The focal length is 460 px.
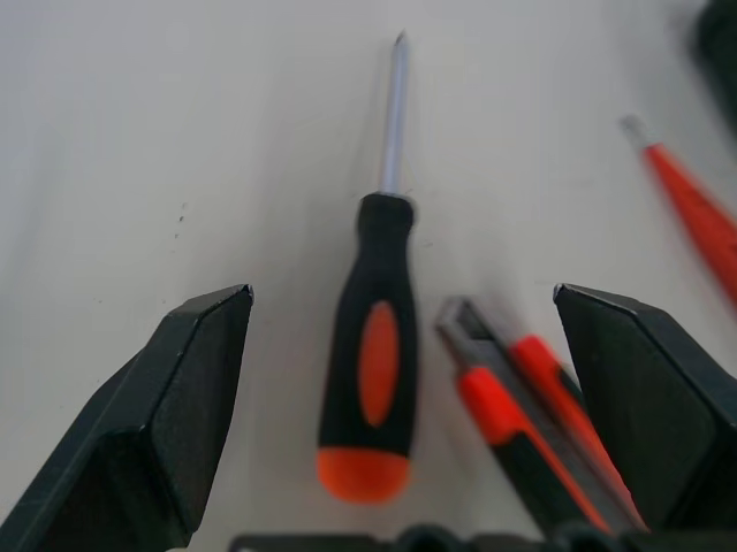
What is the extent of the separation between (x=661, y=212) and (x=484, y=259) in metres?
0.077

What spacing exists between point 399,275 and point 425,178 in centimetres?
4.6

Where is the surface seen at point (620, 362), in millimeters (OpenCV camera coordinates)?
(43, 15, 77)

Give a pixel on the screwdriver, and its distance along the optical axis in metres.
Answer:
(371, 358), 0.114 metres

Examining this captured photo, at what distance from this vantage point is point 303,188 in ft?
0.494

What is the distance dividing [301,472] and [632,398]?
73 mm

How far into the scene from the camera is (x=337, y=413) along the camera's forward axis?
109mm

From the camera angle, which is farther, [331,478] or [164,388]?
[331,478]

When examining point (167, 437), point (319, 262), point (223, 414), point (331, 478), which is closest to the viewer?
point (167, 437)

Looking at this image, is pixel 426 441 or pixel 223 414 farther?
pixel 426 441

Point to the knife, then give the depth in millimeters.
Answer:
(525, 420), 115 millimeters

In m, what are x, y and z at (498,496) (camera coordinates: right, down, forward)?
(0.032, 0.054, 0.111)

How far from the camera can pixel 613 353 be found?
0.260ft

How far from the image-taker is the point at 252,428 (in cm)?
11.0

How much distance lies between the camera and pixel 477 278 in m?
0.142

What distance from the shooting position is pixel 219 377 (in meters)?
0.081

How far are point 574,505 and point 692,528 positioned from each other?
0.156ft

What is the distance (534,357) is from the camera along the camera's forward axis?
0.126 m

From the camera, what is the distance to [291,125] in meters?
0.163
